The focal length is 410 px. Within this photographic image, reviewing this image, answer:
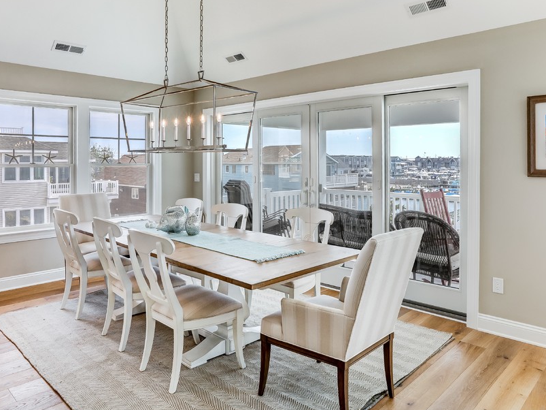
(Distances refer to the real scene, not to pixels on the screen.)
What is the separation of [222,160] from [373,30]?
2.74 meters

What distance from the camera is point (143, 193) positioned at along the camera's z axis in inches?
221

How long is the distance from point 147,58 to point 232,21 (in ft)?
4.32

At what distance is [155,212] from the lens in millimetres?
5628

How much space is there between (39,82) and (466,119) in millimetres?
4340

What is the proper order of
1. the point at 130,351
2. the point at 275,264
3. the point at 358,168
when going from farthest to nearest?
the point at 358,168 → the point at 130,351 → the point at 275,264

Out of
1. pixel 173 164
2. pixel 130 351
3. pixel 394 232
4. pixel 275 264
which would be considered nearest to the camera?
pixel 394 232

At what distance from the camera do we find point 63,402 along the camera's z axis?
7.61 feet

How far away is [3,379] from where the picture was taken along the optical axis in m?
2.57

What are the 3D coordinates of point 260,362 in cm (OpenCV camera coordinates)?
(-9, 105, 275)

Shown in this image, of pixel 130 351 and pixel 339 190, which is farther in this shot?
pixel 339 190

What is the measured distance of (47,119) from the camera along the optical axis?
4.68m

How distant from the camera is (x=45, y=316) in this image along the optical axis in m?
3.59

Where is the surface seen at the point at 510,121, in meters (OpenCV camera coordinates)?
(1.80, -0.63, 3.16)

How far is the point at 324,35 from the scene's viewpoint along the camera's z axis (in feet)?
13.0

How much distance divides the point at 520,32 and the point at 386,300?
2.33m

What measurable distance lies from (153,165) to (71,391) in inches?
143

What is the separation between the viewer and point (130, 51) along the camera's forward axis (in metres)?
4.87

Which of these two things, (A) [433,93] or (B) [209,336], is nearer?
(B) [209,336]

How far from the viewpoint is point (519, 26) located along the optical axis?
308 centimetres

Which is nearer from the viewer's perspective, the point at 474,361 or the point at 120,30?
the point at 474,361

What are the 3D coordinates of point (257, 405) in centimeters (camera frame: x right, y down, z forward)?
(-9, 110, 227)

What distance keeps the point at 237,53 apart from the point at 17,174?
2.79 metres
